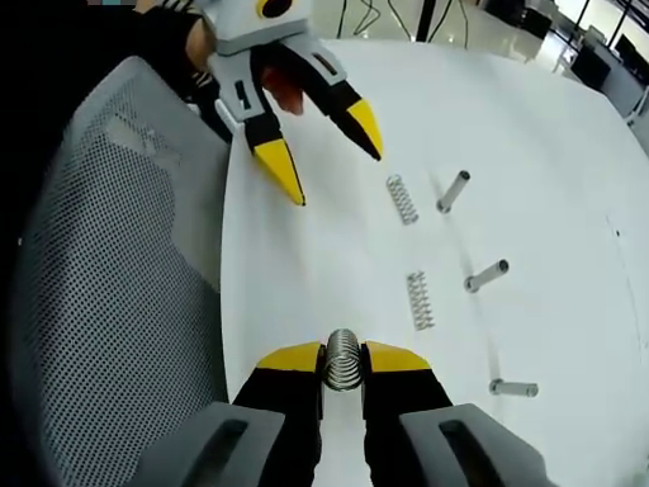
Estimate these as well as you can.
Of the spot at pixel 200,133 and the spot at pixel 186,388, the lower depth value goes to the spot at pixel 186,388.
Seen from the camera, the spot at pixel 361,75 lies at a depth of 363mm.
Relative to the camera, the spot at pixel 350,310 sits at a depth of 226mm.
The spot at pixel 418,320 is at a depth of 219mm.
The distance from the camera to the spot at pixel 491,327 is 212mm.
